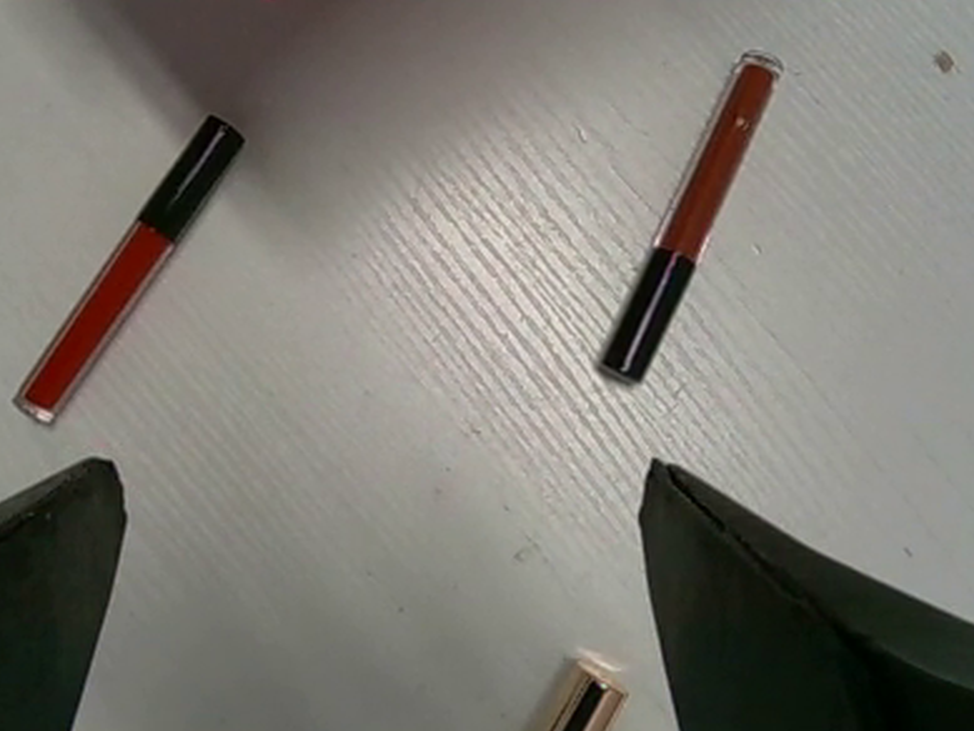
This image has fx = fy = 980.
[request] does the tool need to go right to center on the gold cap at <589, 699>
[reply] yes
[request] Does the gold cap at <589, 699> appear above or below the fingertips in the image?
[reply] below
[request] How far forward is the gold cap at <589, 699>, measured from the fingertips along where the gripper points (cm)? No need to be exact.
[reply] 2
